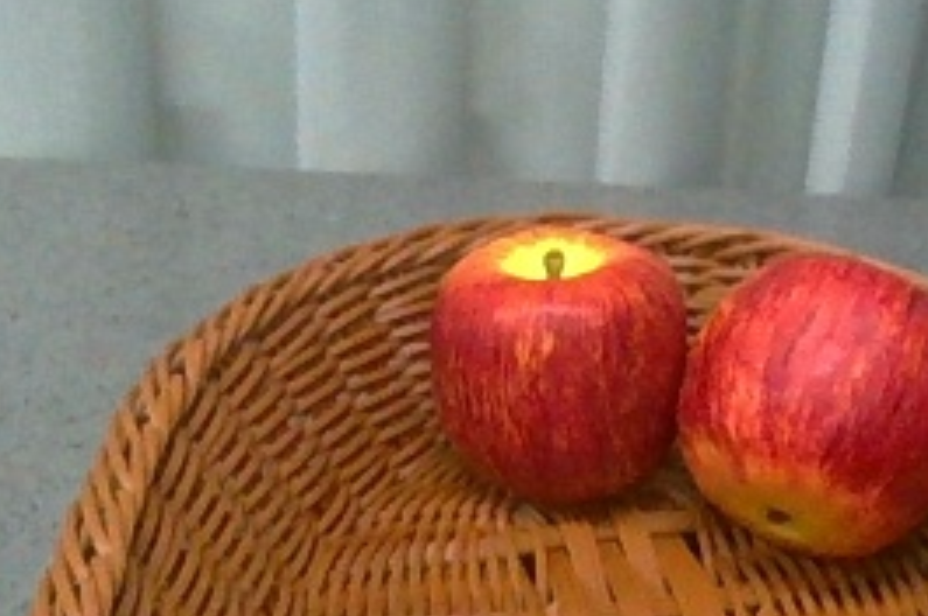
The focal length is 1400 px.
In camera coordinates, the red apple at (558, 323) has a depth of 34 centimeters.
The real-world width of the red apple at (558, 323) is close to 6 centimeters.
